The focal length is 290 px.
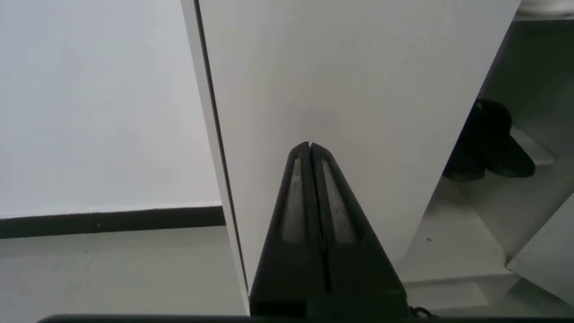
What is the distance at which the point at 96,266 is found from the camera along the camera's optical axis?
657mm

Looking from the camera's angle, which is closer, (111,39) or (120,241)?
(111,39)

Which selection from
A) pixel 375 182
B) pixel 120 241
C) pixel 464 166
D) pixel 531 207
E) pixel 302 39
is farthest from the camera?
pixel 120 241

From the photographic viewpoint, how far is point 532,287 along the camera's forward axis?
0.625 metres

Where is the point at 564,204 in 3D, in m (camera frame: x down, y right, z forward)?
(0.056, 0.392, 0.402)

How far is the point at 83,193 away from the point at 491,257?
84.6cm

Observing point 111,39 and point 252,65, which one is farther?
point 111,39

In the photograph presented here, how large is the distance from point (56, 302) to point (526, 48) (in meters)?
1.000

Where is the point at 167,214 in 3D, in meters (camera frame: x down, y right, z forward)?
(0.121, -0.279, 0.696)

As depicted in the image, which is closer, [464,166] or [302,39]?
[302,39]

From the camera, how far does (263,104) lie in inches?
9.65

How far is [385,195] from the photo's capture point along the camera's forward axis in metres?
0.330

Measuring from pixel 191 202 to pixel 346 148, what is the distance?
0.501 meters

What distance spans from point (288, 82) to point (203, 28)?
0.241ft

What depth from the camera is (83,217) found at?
68.4 centimetres

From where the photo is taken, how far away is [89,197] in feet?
2.159

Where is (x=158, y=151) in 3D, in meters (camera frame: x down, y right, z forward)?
(-0.027, -0.257, 0.596)

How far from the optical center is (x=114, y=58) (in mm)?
482

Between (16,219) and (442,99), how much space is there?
893 mm

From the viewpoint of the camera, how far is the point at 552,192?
431 millimetres

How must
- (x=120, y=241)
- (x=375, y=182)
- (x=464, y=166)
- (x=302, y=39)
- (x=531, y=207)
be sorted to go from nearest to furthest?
1. (x=302, y=39)
2. (x=375, y=182)
3. (x=464, y=166)
4. (x=531, y=207)
5. (x=120, y=241)

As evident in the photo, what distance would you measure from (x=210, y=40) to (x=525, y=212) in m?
0.558

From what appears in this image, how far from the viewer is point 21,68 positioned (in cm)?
48.3
